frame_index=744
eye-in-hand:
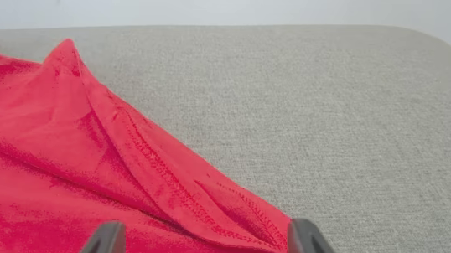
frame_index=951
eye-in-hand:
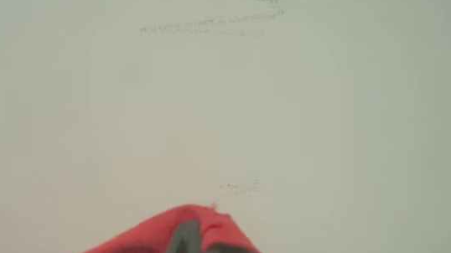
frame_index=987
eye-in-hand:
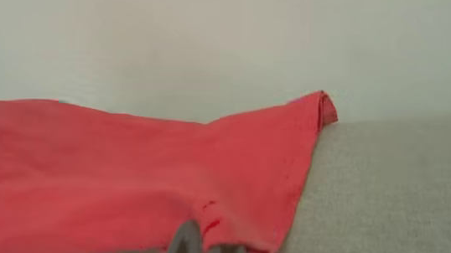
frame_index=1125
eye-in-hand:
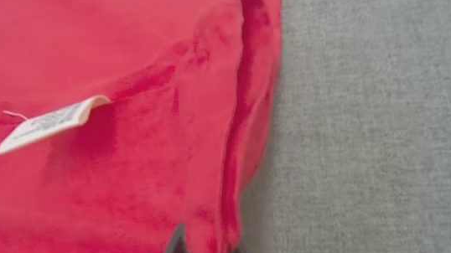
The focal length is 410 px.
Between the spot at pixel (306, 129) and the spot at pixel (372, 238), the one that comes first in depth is the spot at pixel (372, 238).
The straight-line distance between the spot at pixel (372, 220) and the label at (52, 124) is 11.5 centimetres.
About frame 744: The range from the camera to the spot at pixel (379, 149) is 26.8 centimetres.
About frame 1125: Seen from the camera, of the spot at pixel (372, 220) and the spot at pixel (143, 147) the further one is the spot at pixel (143, 147).
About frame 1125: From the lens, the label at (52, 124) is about 15.2 centimetres away.
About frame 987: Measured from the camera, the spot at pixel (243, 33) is 46.4 centimetres away.
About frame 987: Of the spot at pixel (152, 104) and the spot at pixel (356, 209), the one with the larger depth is the spot at pixel (152, 104).
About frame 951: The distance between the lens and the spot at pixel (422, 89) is 28.4 centimetres.
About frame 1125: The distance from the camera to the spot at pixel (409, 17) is 17.7 centimetres.
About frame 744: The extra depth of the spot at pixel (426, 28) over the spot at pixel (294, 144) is 43.6 centimetres.
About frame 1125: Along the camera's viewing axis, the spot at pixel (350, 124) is 14.5 centimetres out.
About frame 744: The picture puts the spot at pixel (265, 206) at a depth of 21.0 centimetres.
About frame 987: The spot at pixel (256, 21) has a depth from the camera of 45.5 centimetres.
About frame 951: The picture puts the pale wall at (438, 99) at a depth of 28.3 centimetres.
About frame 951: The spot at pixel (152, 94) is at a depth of 30.9 centimetres.
